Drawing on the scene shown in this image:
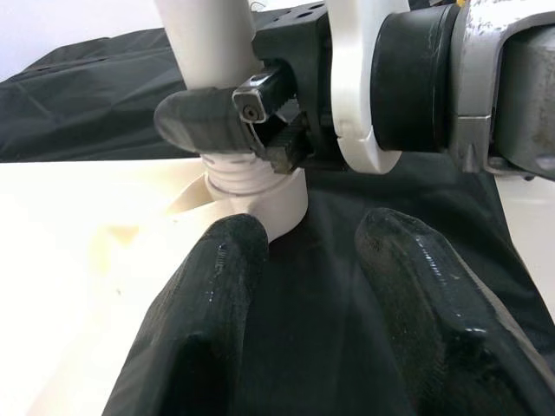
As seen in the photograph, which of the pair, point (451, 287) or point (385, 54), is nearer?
point (451, 287)

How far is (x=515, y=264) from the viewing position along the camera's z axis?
191 millimetres

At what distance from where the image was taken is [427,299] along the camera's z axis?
0.06 metres

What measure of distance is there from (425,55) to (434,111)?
0.052ft

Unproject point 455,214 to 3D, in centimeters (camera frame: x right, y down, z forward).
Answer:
(10.3, 0.3, 20.8)

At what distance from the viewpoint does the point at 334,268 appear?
0.19m

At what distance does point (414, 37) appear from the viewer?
0.10 m

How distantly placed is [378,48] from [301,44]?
23 mm

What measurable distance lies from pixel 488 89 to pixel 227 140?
0.09 metres

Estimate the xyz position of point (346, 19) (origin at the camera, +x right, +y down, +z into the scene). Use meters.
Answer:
(0.018, -0.053, 0.097)

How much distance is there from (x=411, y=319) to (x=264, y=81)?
8.1cm

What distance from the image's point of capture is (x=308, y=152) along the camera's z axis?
5.15 inches

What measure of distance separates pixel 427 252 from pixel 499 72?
5.7 centimetres

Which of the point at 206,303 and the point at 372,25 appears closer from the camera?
the point at 206,303

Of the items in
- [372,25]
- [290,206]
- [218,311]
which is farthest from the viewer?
[290,206]

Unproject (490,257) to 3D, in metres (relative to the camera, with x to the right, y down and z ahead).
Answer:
(0.116, 0.027, 0.194)

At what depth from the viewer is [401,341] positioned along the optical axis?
2.83 inches

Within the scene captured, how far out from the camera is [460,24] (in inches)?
3.66

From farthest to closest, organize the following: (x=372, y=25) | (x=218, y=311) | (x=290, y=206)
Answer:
(x=290, y=206)
(x=372, y=25)
(x=218, y=311)

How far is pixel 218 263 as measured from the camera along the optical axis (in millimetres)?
68

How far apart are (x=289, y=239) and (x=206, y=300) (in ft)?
0.49

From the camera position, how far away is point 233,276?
6.9 centimetres

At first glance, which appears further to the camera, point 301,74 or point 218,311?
point 301,74
